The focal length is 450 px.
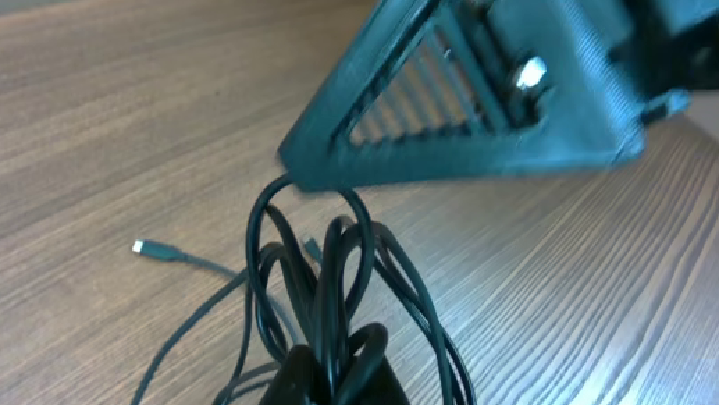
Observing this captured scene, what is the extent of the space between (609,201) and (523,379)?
26.6 cm

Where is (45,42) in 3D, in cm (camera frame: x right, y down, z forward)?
(-30.0, -15.3, 41.5)

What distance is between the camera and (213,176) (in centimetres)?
39.2

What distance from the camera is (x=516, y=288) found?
1.399ft

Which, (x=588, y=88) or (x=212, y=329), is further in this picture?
(x=212, y=329)

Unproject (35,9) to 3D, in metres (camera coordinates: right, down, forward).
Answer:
(-0.323, -0.193, 0.433)

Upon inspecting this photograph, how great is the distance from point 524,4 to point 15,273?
357 mm

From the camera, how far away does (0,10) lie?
421 mm

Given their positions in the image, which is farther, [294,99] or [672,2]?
[294,99]

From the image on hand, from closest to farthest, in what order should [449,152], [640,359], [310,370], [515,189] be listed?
[310,370] → [449,152] → [640,359] → [515,189]

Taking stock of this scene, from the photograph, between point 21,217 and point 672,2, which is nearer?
point 672,2

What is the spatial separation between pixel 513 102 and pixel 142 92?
0.41 metres

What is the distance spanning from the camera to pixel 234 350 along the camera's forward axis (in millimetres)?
320

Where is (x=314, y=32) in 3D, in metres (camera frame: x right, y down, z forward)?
(-0.054, -0.203, 0.542)

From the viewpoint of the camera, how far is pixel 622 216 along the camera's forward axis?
20.78 inches

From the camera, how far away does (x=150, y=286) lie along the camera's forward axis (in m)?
0.33

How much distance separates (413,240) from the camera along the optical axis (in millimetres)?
421

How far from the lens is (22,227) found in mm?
319

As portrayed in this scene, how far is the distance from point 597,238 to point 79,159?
1.677 ft

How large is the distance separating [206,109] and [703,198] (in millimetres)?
618

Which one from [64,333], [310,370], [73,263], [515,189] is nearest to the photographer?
[310,370]

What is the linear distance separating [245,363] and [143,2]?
0.40 m

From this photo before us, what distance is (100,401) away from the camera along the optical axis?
0.910ft
